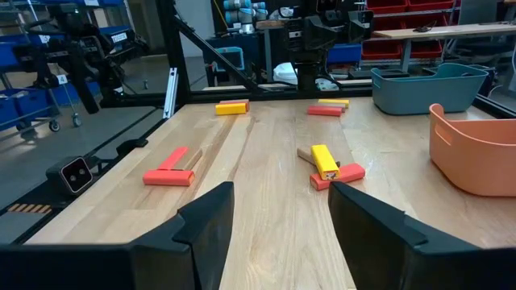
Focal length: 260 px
Q1. Do I correct left or right to get aligned with the orange bin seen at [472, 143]?
a. right
b. left
A1. a

